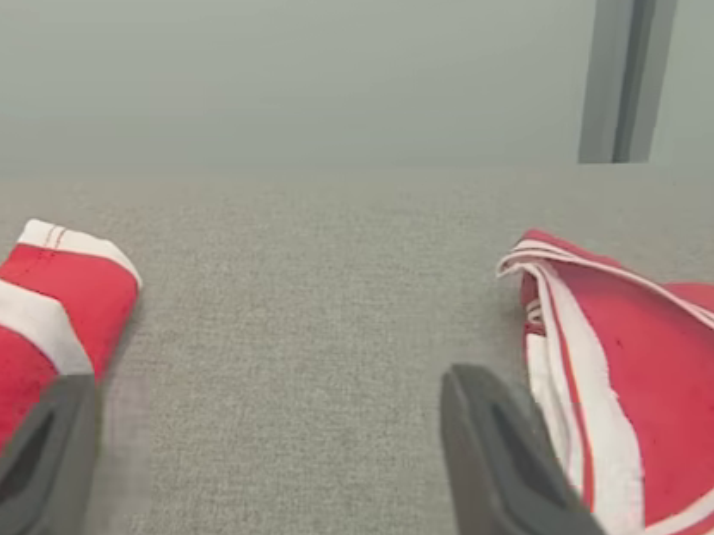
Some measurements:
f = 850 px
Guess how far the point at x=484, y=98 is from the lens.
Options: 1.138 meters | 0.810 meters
0.810 meters
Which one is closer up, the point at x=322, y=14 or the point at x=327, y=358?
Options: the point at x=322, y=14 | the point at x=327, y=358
the point at x=327, y=358
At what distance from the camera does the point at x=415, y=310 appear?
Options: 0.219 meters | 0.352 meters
0.352 meters
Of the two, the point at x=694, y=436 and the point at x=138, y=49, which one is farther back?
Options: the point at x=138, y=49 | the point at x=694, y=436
the point at x=138, y=49
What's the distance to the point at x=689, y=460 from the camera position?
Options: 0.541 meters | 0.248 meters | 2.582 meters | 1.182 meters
0.248 meters
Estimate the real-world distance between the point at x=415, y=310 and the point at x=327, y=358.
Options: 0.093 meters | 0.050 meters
0.050 meters
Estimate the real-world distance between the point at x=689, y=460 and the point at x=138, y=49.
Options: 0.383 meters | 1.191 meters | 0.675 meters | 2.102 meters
0.675 meters
